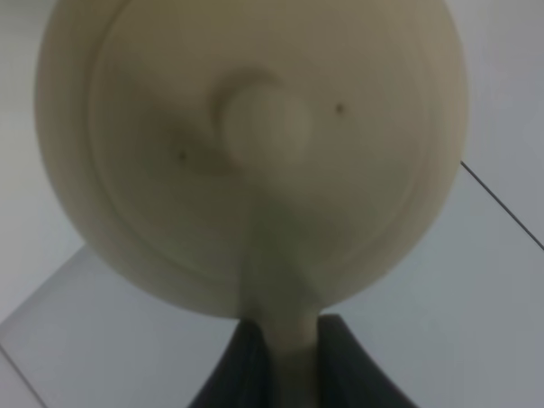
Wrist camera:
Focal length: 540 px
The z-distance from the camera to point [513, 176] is 0.429 m.
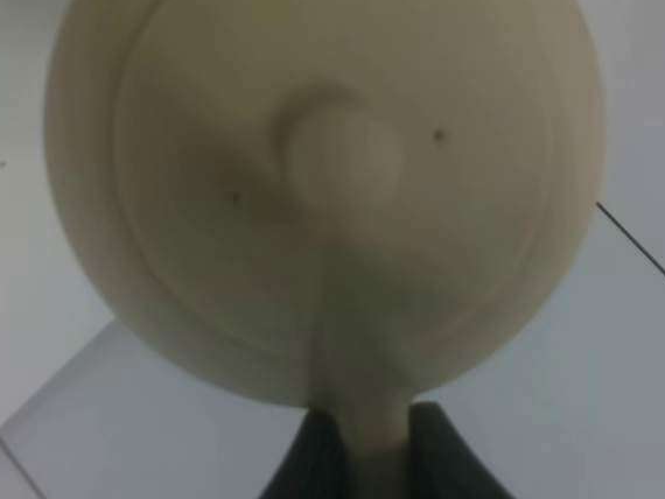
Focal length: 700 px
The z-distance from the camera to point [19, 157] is 0.256 m.
